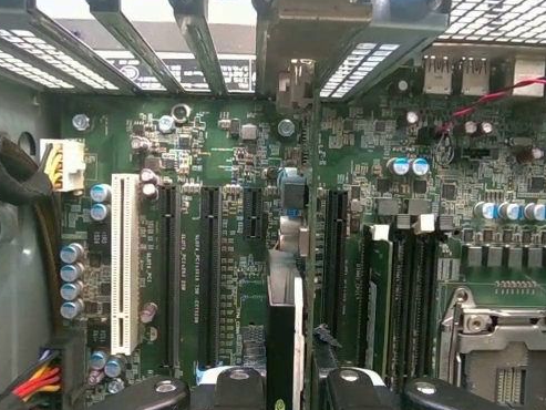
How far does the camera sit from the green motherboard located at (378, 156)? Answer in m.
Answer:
Around 0.218 m.
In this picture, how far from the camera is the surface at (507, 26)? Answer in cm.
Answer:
Around 16.2 cm.
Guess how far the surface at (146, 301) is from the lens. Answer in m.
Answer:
Around 0.215 m.
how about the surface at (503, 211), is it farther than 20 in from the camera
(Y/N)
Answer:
N.
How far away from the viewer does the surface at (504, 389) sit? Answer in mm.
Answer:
Around 226 mm.
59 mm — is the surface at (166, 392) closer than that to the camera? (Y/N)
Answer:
N.
